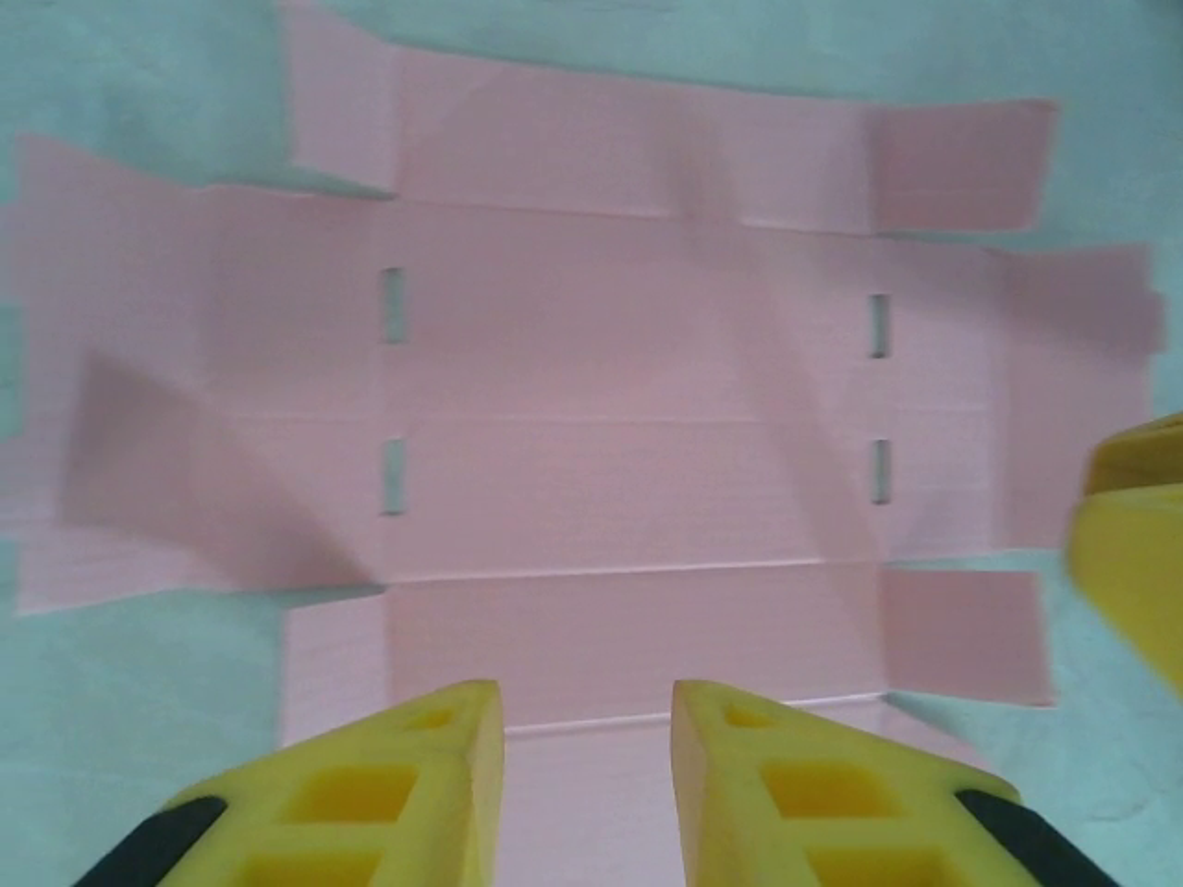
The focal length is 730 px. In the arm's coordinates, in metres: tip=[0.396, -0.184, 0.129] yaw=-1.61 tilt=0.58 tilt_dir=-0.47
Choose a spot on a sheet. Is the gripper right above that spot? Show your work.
Sheet: at (629, 407)
Where the gripper would land: (479, 603)
Error right in the image ≈ 0.042 m
Error up in the image ≈ 0.054 m
Image right, in the arm's axes = (cos(yaw), sin(yaw)) = (cos(-1.61), sin(-1.61)) = (-0.039, -0.999)
Image up, in the arm's axes = (-sin(yaw), cos(yaw)) = (0.999, -0.039)
Move = error right * image right + error up * image up = 0.042 * (-0.039, -0.999) + 0.054 * (0.999, -0.039) = (0.052, -0.044) m
New position = tip + move = (0.396, -0.184) + (0.052, -0.044) = (0.448, -0.228) m
Distance to move = sqrt(0.052^2 + (-0.044)^2) = 0.068 m
Lined up (within 0.02 m)? 0.068 >= 0.02, so no
